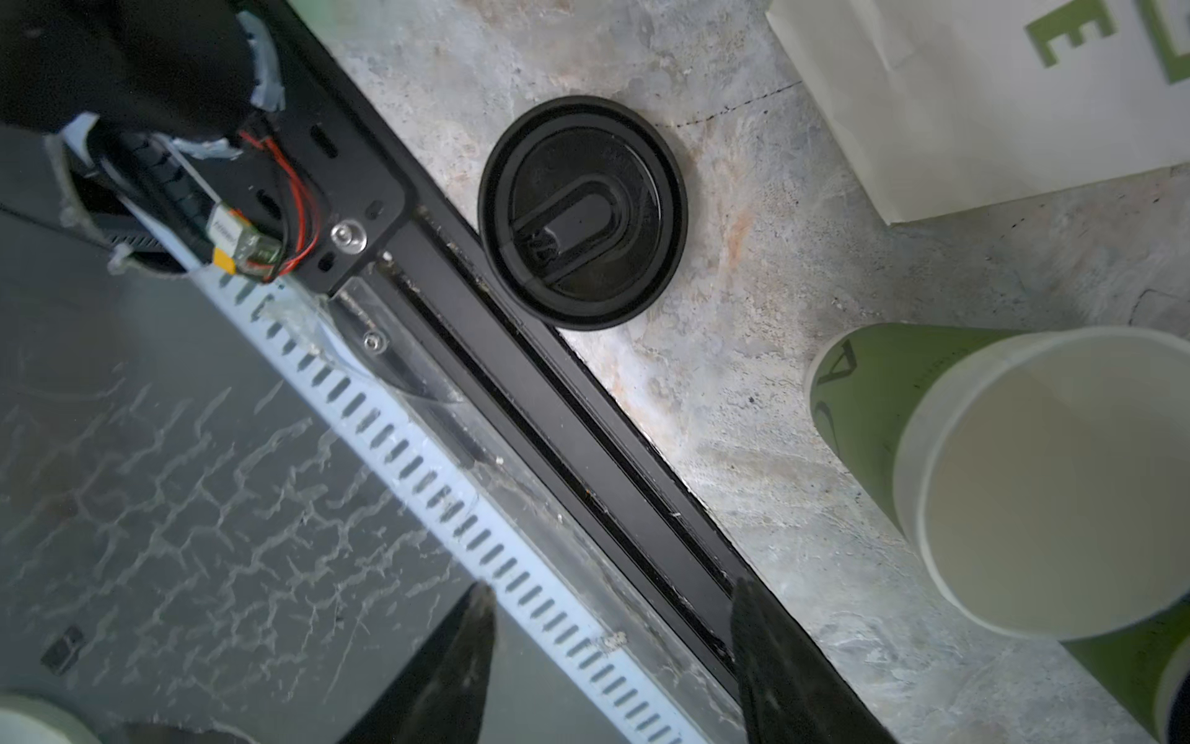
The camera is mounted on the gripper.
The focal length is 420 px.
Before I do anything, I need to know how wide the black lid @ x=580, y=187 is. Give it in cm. About 8.8 cm, judging by the image.
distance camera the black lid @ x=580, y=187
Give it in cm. It's about 17.5 cm away.
